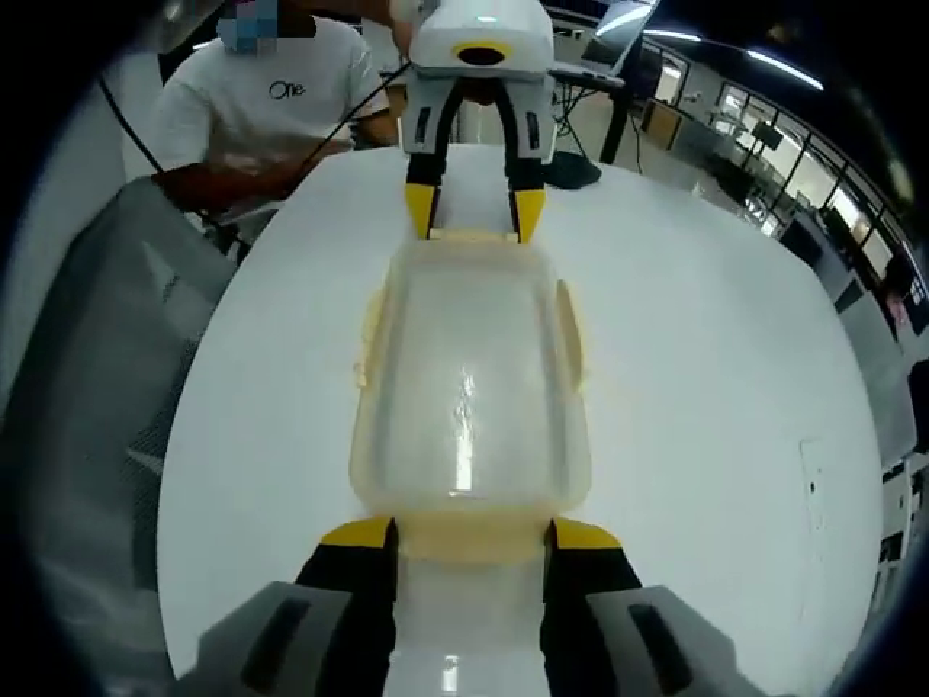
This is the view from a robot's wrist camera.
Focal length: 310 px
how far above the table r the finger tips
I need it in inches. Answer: 1.1
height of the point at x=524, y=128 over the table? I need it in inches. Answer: 4.3
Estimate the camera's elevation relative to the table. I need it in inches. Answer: 6.5
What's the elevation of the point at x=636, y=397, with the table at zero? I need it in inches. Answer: 0.0
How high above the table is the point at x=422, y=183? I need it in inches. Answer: 2.6
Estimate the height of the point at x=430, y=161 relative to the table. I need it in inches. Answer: 3.2
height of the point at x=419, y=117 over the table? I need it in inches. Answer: 4.3
